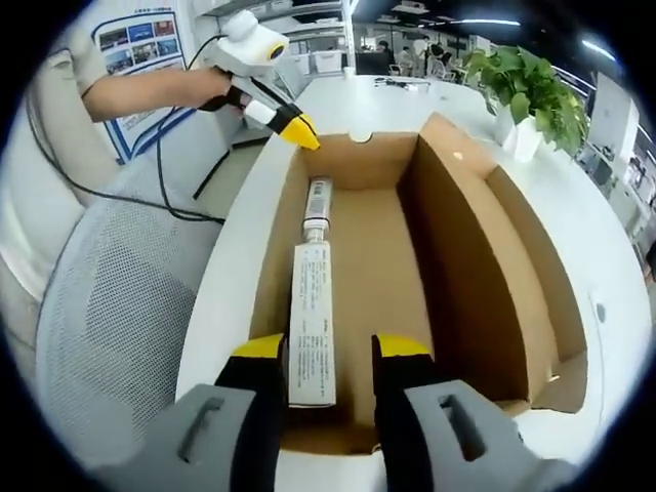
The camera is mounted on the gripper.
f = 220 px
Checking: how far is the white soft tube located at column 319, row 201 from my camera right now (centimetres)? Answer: 24.9
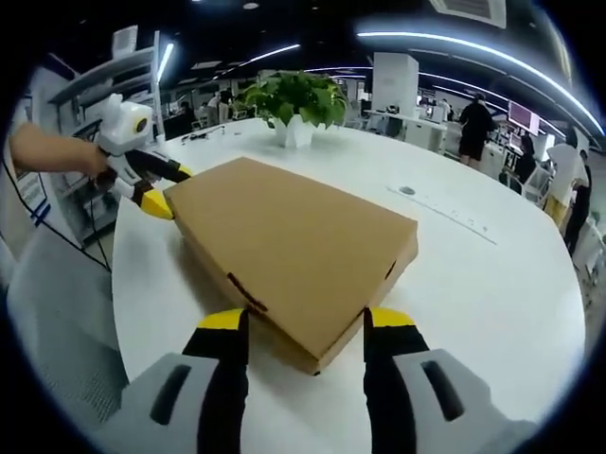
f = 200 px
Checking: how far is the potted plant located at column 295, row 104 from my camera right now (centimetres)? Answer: 56.3
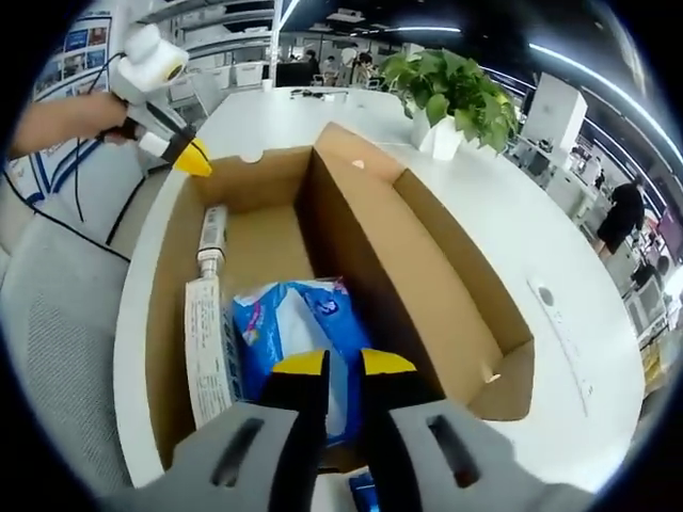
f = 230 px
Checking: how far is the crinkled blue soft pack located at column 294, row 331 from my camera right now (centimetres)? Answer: 13.9
